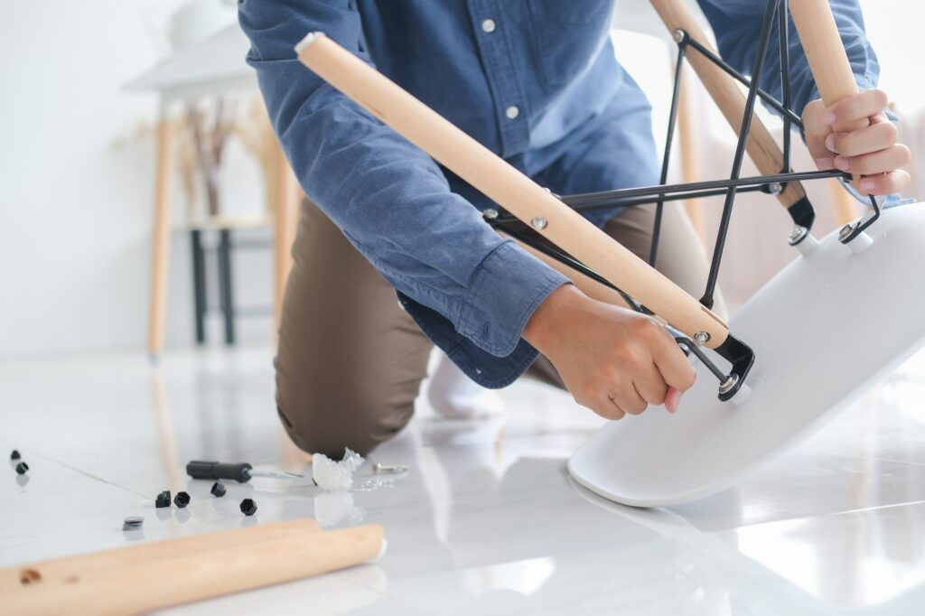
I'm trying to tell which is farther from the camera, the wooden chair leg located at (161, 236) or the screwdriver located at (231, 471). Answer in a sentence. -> Of the wooden chair leg located at (161, 236) and the screwdriver located at (231, 471), the more remote from the camera is the wooden chair leg.
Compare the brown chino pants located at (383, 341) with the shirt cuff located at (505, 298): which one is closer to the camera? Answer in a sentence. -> Of the brown chino pants located at (383, 341) and the shirt cuff located at (505, 298), the camera is closer to the shirt cuff.
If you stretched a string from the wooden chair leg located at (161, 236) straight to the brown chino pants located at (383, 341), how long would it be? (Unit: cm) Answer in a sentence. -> The actual distance between the wooden chair leg located at (161, 236) and the brown chino pants located at (383, 341) is close to 140 cm.
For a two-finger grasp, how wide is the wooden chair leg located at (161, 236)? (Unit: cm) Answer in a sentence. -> The wooden chair leg located at (161, 236) has a width of 3 cm.
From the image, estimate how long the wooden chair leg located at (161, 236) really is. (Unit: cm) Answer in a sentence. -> The length of the wooden chair leg located at (161, 236) is about 49 cm.
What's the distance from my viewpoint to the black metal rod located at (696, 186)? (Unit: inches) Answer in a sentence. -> The black metal rod located at (696, 186) is at a depth of 46 in.
